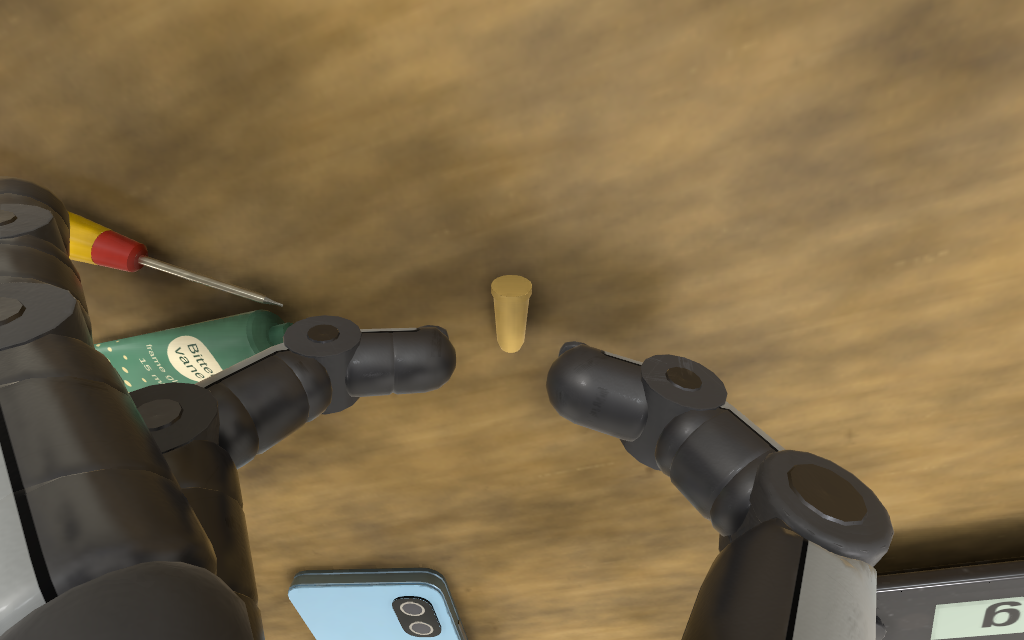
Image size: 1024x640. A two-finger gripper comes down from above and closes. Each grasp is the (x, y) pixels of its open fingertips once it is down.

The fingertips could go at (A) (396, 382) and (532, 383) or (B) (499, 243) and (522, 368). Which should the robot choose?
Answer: B

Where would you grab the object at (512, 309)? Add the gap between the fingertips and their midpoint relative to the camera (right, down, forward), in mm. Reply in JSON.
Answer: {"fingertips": [[457, 308], [566, 314]], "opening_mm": 32, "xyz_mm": [0, -2, 143]}

